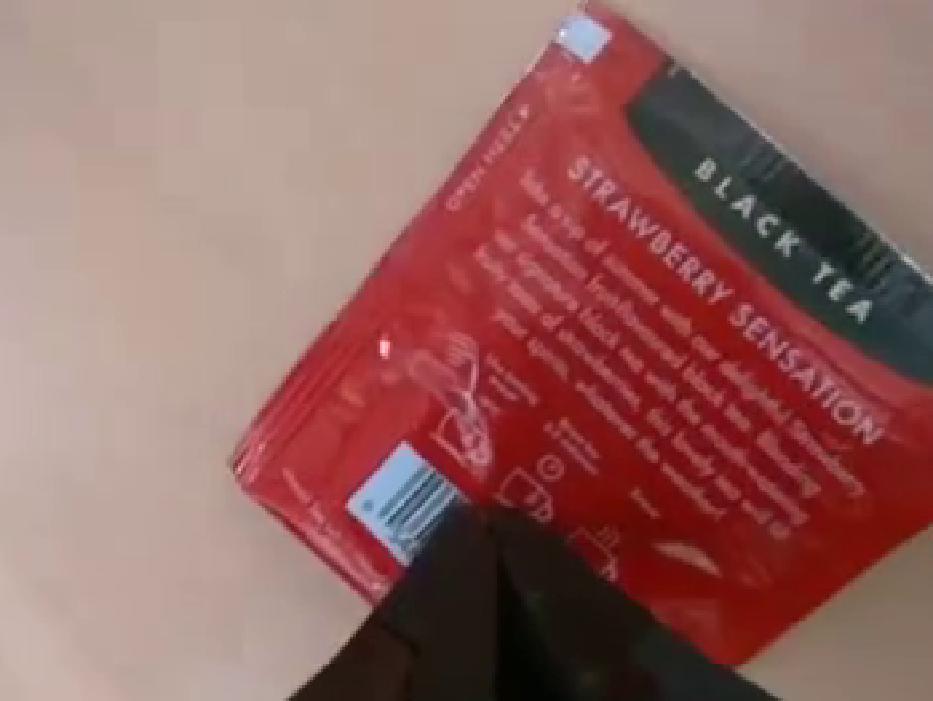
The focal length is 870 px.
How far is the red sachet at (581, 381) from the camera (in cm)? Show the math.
Physical size ~ 6.1 cm
Edge pixels: (404, 231), (833, 594)
Size in the image = sqrt((833 - 404)**2 + (594 - 231)**2) = 562 px
Distance from the camera = focal length * physical size / size in the image = 870 * 6.1 / 562 = 9.4 cm
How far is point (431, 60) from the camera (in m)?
0.094
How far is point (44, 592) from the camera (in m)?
0.137
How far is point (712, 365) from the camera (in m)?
0.090
